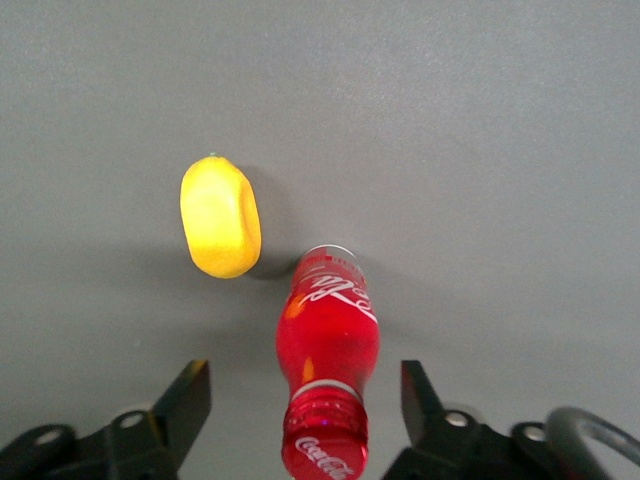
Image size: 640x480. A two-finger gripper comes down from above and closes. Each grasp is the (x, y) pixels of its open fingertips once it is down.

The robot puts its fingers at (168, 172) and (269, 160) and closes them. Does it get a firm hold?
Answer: Yes

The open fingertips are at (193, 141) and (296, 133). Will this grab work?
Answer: No

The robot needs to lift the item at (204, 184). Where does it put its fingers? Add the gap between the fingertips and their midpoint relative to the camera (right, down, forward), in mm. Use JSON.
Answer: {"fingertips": [[180, 219], [274, 211]], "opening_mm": 64, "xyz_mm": [-66, -17, 261]}

